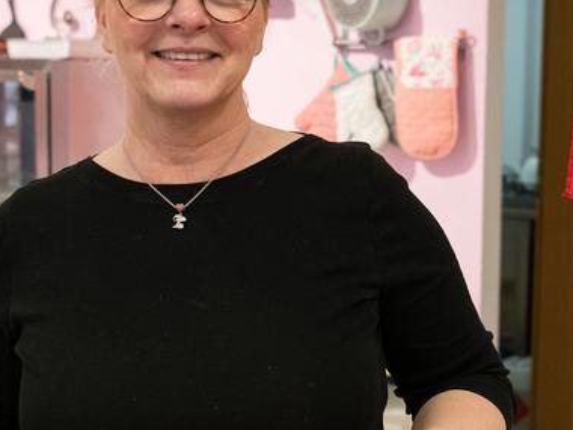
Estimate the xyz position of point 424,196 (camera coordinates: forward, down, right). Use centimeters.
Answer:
(353, -6, 42)

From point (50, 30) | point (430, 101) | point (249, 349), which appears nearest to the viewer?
point (249, 349)

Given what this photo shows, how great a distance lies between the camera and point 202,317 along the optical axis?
126 centimetres

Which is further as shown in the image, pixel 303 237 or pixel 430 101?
pixel 430 101

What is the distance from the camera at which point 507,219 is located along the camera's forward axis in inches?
202

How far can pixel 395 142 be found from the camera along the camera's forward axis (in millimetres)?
3519

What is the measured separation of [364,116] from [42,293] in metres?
2.25

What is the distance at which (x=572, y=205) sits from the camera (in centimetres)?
455

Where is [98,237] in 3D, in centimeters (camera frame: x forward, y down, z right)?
(133, 3, -21)

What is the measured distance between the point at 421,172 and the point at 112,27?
7.56ft

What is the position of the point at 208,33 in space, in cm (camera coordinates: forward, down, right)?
(124, -19, -8)

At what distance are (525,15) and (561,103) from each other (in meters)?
1.38

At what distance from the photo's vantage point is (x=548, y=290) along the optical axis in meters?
4.66

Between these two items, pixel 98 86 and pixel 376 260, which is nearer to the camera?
pixel 376 260

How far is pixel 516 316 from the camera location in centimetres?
517

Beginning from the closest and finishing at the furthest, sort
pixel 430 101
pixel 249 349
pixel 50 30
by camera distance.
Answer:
pixel 249 349 < pixel 430 101 < pixel 50 30

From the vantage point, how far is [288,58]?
377 cm

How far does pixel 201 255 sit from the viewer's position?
1.28 meters

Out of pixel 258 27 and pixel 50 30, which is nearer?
pixel 258 27

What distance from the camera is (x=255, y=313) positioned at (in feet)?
4.14

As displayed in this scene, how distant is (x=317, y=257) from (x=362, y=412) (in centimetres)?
18

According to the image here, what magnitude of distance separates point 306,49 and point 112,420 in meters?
2.57

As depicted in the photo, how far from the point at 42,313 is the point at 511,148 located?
4620 millimetres
